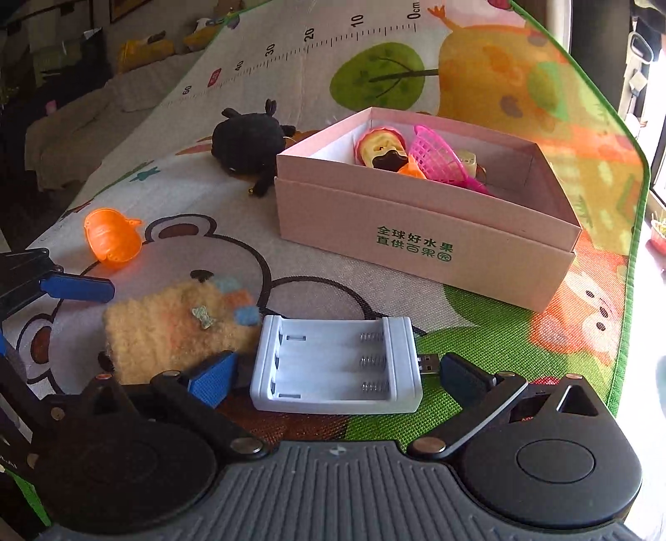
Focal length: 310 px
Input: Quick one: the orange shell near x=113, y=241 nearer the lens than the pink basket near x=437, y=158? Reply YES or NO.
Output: YES.
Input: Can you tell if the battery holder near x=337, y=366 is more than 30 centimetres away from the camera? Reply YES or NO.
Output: NO.
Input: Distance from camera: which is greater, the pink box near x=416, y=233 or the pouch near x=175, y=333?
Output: The pink box.
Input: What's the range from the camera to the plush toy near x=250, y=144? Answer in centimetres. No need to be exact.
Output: 30 centimetres.
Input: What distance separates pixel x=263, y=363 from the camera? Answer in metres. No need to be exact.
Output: 0.12 metres.
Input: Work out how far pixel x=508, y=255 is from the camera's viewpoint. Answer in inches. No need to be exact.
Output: 6 inches.
